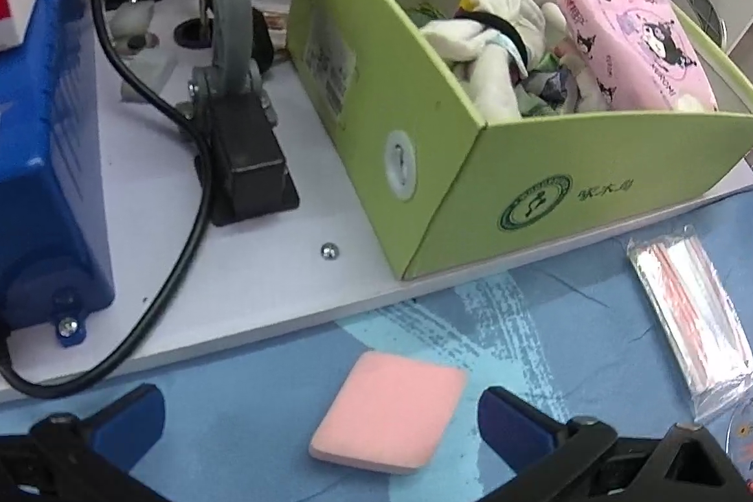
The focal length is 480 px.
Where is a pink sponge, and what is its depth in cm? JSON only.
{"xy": [389, 412], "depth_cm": 16.4}
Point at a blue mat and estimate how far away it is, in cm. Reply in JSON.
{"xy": [247, 361], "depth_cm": 18.4}
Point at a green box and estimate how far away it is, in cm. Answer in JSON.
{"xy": [538, 186], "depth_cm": 16.3}
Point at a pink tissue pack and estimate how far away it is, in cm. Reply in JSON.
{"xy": [635, 50], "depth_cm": 18.9}
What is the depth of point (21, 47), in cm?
12.4
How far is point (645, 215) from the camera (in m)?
0.246
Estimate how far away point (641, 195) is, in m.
0.217
